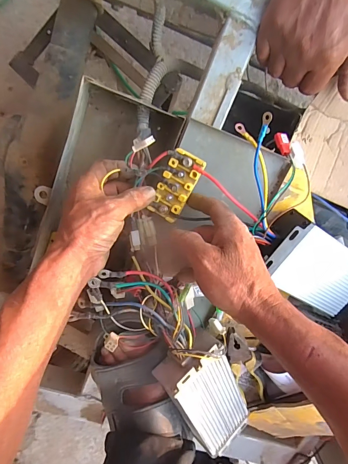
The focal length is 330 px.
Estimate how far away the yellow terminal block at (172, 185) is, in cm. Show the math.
Edges: (189, 152), (156, 214)
Physical span ≈ 8.0 cm
Apparent span = √((189 − 156)² + (214 − 152)²) = 70 px
Distance from the camera = focal length × physical span / apparent span = 330 × 8.0 / 70 = 37.7 cm
